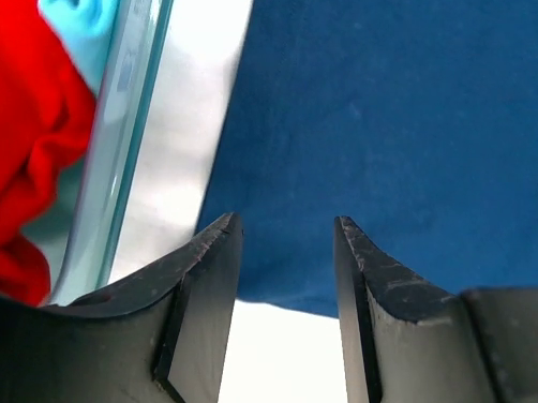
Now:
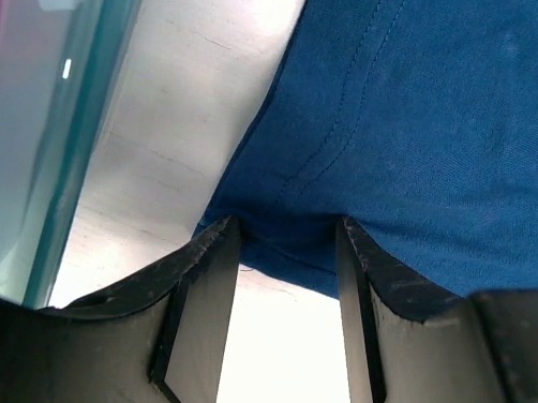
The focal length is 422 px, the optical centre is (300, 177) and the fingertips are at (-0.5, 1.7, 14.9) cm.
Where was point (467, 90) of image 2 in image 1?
[336, 139]
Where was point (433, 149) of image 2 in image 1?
[320, 180]
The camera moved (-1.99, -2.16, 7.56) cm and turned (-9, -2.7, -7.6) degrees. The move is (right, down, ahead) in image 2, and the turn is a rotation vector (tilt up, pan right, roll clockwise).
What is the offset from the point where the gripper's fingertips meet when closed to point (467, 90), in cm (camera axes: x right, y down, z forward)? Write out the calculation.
In image 1: (336, 139)
Lens distortion: small
With the camera's turn undone = (336, 139) rotated by (9, 2.7, 7.6) degrees = (367, 77)
Shift in x = 367 - 467 = -100 px
Pixels from centre = 367 - 300 = 67 px
Depth = (focal length * move right - pixels from centre * move ahead) / shift = (422 * (-1.99) - 67 * 7.56) / (-100) = (-839.78 - 506.52) / (-100) = -1346.3 / (-100) = 13.5 cm
Right of the camera = (x - centre x) * depth / focal length = (467 - 300) * 13.5 / 422 = 5.3 cm
Down from the camera = (y - centre y) * depth / focal length = (90 - 177) * 13.5 / 422 = -2.8 cm
From the fingertips = (right, down, depth) - fingertips = (5.3, -2.8, 13.5) - (-0.5, 1.7, 14.9) = (5.8, -4.5, -1.4) cm
Between the fingers? no
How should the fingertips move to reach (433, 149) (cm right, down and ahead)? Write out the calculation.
In image 1: (320, 180)
Lens distortion: small
With the camera's turn undone = (320, 180) rotated by (9, 2.7, 7.6) degrees = (344, 117)
Shift in x = 344 - 433 = -89 px
Pixels from centre = 344 - 300 = 44 px
Depth = (focal length * move right - pixels from centre * move ahead) / shift = (422 * (-1.99) - 44 * 7.56) / (-89) = (-839.78 - 332.64) / (-89) = -1172.42 / (-89) = 13.2 cm
Right of the camera = (x - centre x) * depth / focal length = (433 - 300) * 13.2 / 422 = 4.2 cm
Down from the camera = (y - centre y) * depth / focal length = (149 - 177) * 13.2 / 422 = -0.9 cm
From the fingertips = (right, down, depth) - fingertips = (4.2, -0.9, 13.2) - (-0.5, 1.7, 14.9) = (4.7, -2.6, -1.7) cm
Between the fingers? no
